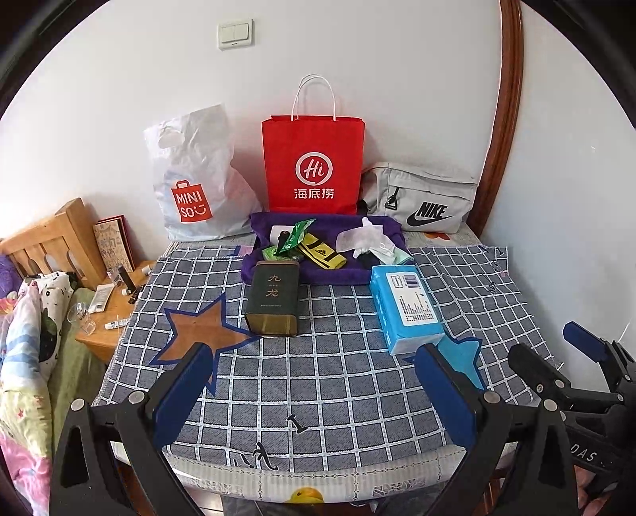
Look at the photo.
Operator: Say the depth of the checked cloth at <318, 377>. Answer in centimeters. Number only.
Robot: 34.3
Operator: Out of the white Miniso bag at <194, 183> and the grey Nike pouch at <425, 198>, which one is the farther away?
Robot: grey Nike pouch
Operator: closer one? the red paper bag at <312, 162> / point <227, 476>
Robot: point <227, 476>
Operator: How far does the camera sit from the bedside table at <111, 306>, in centimeters? Number only.
Robot: 61.1
Operator: The crumpled white plastic glove at <363, 236> — depth, in centimeters? Number only.
Robot: 52.9
Operator: Is the blue tissue pack at <403, 307> at a shallower depth than point <412, 436>?
Robot: no
